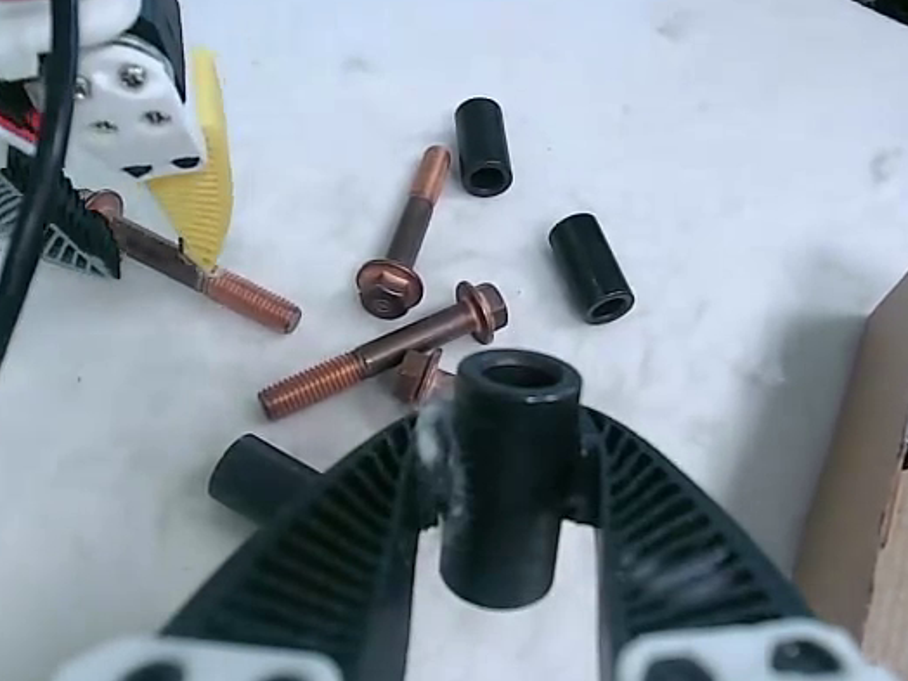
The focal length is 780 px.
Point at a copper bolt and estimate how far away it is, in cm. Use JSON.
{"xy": [477, 314], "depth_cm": 24.2}
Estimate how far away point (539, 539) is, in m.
0.12
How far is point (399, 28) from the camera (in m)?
0.34
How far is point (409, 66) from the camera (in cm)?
32.4
